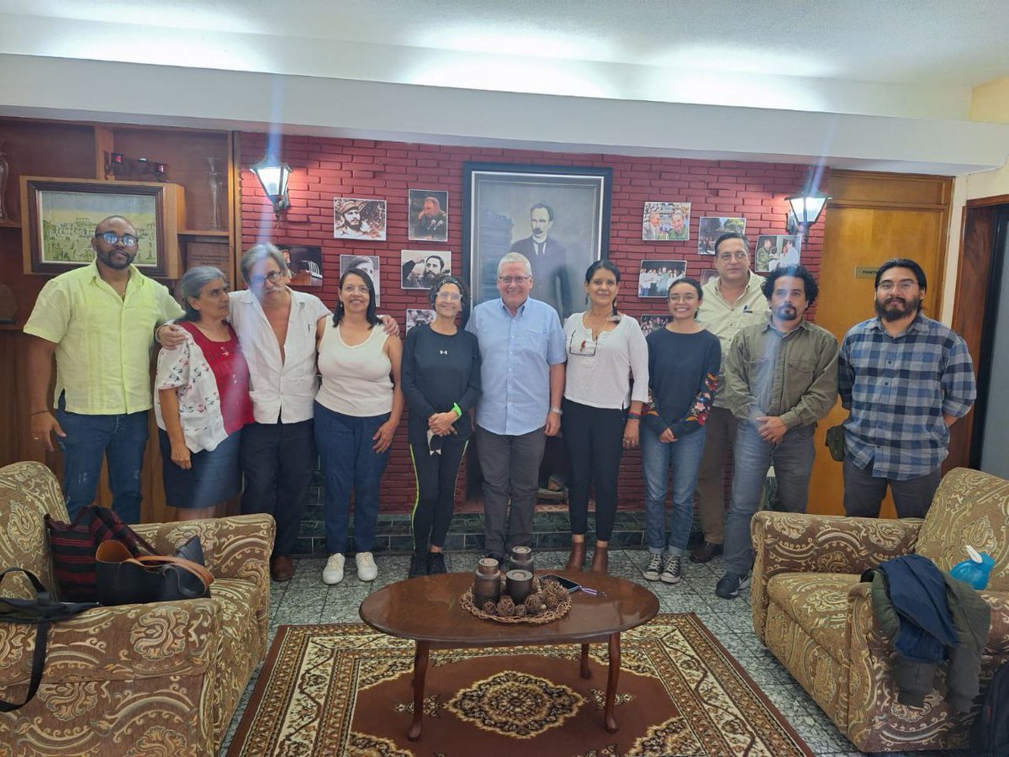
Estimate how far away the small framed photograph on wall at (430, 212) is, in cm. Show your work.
Endpoints: (427, 190), (427, 241)
True size ≈ 33.6 cm
Apparent size = 241 - 190 = 51 px
Focal length ≈ 670 px
Depth = focal length × true size / apparent size = 670 × 33.6 / 51 = 441.4 cm
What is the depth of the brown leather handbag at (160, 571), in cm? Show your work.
Endpoints: (96, 575), (211, 575)
True size ≈ 35.0 cm
Apparent size = 211 - 96 = 115 px
Depth = focal length × true size / apparent size = 670 × 35.0 / 115 = 203.9 cm
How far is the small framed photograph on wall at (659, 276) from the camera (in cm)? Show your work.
Endpoints: (639, 274), (685, 274)
True size ≈ 32.1 cm
Apparent size = 685 - 639 = 46 px
Depth = focal length × true size / apparent size = 670 × 32.1 / 46 = 467.5 cm
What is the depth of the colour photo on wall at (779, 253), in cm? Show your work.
Endpoints: (754, 253), (799, 253)
True size ≈ 31.7 cm
Apparent size = 799 - 754 = 45 px
Depth = focal length × true size / apparent size = 670 × 31.7 / 45 = 472.0 cm
